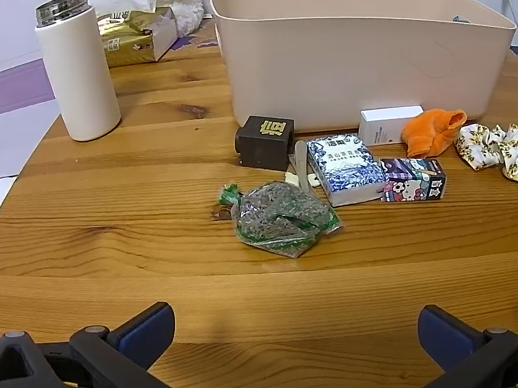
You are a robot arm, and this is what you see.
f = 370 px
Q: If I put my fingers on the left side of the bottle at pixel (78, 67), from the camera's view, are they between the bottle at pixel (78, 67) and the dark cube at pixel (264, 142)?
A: no
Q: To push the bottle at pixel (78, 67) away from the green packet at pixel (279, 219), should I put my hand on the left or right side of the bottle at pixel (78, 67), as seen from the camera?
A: right
